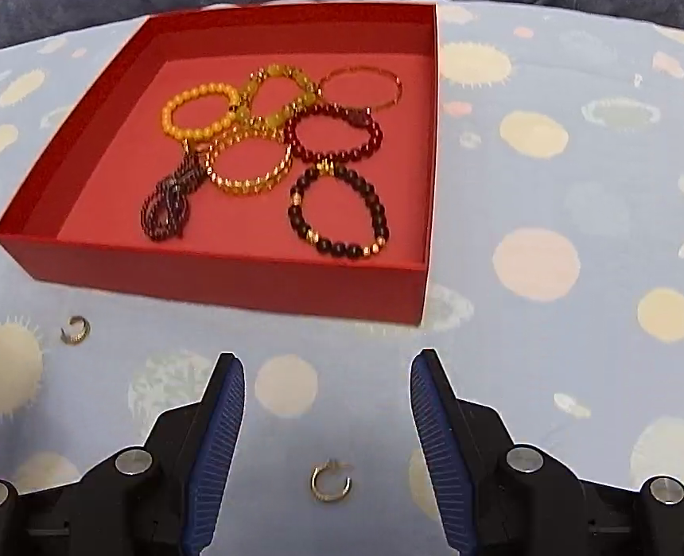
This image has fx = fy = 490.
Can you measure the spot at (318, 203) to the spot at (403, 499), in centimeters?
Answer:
16.9 centimeters
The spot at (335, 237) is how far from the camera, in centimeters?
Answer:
26.8 centimeters
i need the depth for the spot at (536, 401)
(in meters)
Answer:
0.208 meters
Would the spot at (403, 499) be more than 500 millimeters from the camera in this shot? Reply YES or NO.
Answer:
NO
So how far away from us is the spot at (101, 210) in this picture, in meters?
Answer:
0.297 meters
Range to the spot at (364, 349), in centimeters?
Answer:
23.2 centimeters
